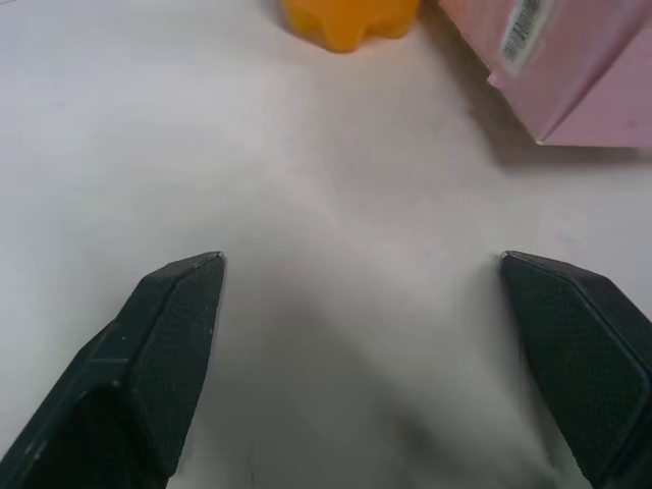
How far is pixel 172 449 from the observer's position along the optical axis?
68 mm

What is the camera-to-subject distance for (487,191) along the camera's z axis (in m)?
0.115

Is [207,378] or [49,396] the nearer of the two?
[49,396]

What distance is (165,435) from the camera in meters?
0.065

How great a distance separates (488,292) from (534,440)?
0.034 m

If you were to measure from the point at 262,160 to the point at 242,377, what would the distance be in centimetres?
6.3

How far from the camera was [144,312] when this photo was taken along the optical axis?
6.7 cm

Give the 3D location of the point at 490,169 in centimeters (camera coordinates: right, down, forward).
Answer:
(4.9, -2.3, 12.0)

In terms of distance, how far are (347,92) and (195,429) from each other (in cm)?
11.2

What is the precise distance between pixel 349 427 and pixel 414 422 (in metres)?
0.014

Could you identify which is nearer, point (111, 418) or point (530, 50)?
point (111, 418)

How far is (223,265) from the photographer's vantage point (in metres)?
0.100

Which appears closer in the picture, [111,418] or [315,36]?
[111,418]

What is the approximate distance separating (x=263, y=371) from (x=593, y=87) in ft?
0.322

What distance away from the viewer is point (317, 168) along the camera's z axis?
120mm

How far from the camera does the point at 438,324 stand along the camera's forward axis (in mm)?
95

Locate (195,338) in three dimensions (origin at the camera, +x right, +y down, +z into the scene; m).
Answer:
(-0.026, 0.018, 0.079)

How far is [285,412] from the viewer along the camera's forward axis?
0.087 meters

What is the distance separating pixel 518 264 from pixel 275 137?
8.0cm

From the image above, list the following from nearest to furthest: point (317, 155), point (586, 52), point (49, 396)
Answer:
point (49, 396)
point (586, 52)
point (317, 155)

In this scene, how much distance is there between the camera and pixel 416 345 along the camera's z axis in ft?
0.304

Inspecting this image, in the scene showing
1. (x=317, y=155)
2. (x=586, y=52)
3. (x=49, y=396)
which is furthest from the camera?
(x=317, y=155)

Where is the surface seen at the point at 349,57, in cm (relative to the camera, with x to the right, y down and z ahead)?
(0.9, -6.9, 14.7)
